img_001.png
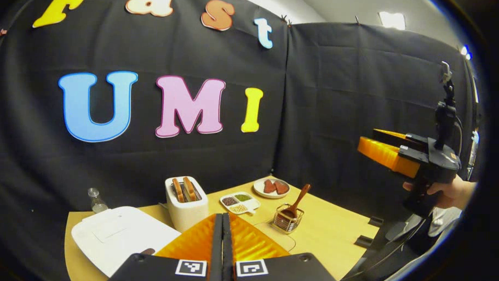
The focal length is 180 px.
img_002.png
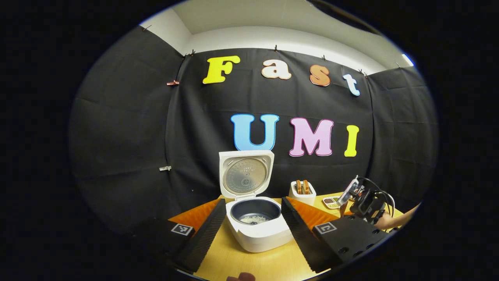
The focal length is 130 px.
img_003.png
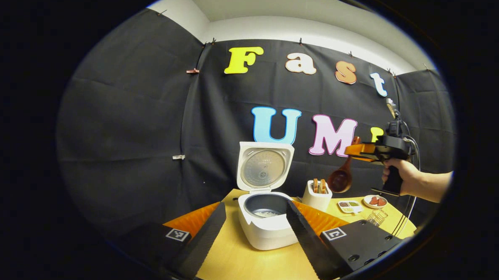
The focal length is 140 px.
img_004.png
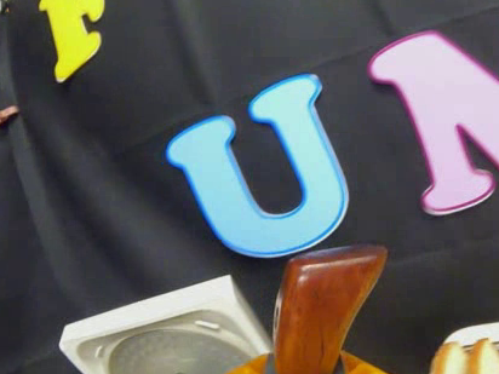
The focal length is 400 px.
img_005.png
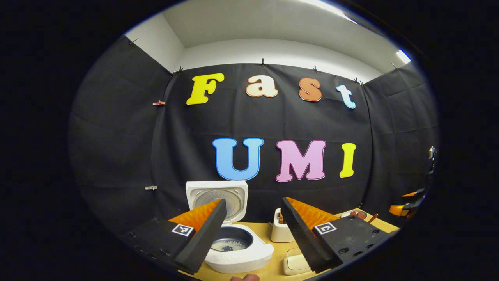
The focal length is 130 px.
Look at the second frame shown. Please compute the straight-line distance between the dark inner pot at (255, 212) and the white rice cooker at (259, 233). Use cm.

About 27.4cm apart.

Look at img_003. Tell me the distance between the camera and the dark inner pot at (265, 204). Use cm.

Depth: 55.1cm.

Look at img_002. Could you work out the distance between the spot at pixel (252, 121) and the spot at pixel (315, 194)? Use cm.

My estimate is 63.9cm.

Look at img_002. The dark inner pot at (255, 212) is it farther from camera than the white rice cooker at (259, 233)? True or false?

true

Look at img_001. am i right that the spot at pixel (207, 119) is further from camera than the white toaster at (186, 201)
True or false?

true

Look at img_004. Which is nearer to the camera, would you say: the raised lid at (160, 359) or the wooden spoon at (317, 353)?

That's the wooden spoon.

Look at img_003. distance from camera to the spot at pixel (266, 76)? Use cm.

Somewhere near 85.4cm.

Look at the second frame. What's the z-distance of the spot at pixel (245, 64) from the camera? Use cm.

It's roughly 81.1cm from the lens.

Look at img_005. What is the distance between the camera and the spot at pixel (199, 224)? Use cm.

That's 8.0cm.

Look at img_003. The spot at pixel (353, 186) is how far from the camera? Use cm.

Approximately 74.1cm.

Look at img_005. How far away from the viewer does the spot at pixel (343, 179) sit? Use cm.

Approximately 69.8cm.

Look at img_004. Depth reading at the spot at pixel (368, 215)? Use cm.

The spot at pixel (368, 215) sits about 62.8cm away.

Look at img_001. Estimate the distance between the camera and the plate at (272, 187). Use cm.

Roughly 94.0cm from the viewpoint.

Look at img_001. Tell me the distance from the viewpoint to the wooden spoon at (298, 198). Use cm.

Around 59.6cm.

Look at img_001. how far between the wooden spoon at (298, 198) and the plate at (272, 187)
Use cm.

Somewhere around 35.1cm.

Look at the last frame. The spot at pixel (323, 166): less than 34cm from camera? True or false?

false

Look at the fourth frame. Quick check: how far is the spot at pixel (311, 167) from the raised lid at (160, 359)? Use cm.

Straight line: 42.6cm.

